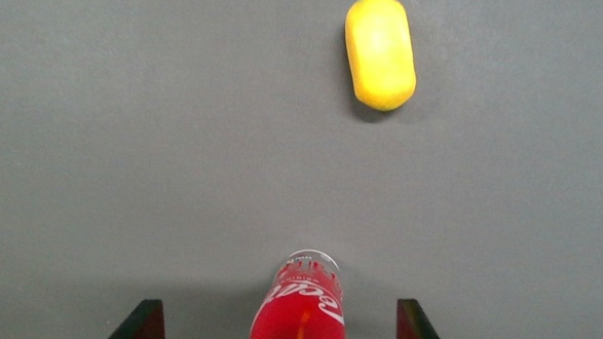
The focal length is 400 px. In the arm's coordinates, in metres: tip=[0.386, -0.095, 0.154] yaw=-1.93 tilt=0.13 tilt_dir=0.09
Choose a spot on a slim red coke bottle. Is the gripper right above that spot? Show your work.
Slim red coke bottle: at (298, 335)
Spot straight below the gripper: (302, 233)
Gap right in the picture ≈ 0.006 m
Gap up in the picture ≈ -0.024 m
Picture right, in the arm's axes = (cos(yaw), sin(yaw)) = (cos(-1.93), sin(-1.93)) = (-0.352, -0.936)
Picture up, in the arm's axes = (-sin(yaw), cos(yaw)) = (0.936, -0.352)
Move = gap right · picture right + gap up · picture up = 0.006 · (-0.352, -0.936) + (-0.024) · (0.936, -0.352) = (-0.025, 0.003) m
New position = tip + move = (0.386, -0.095) + (-0.025, 0.003) = (0.361, -0.092) m
Length of the move = √((-0.025)² + 0.003²) = 0.025 m
Lined up (within 0.02 m)? 0.025 ≥ 0.02, so no
